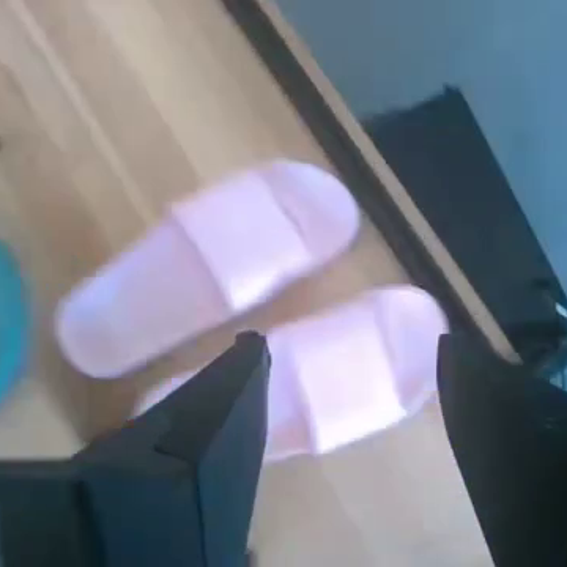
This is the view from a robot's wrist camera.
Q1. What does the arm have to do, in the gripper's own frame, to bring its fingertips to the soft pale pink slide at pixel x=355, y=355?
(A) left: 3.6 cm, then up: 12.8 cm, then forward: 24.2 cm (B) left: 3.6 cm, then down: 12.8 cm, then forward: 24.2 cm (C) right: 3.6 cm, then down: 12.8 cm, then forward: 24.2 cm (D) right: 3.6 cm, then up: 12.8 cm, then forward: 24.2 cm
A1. C

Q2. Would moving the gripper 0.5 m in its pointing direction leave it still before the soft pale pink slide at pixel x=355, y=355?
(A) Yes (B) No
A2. B

